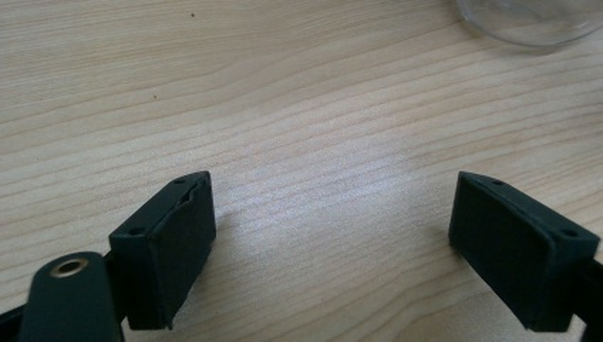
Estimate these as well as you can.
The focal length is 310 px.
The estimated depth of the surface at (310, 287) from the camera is 3.8in.
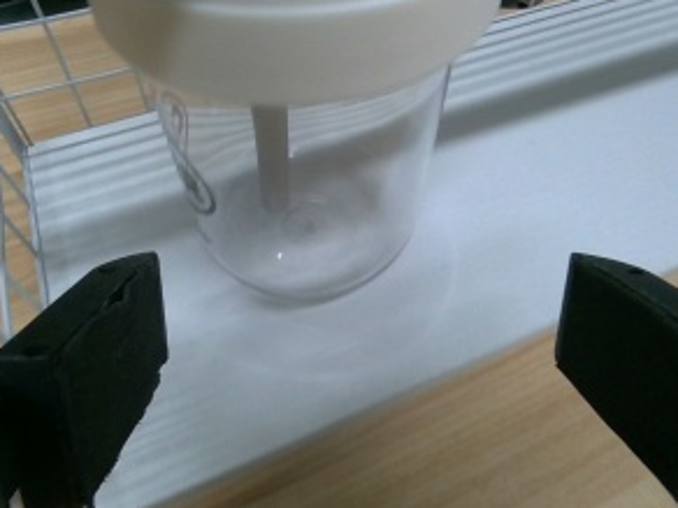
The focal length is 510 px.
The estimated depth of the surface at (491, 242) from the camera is 7.0in.
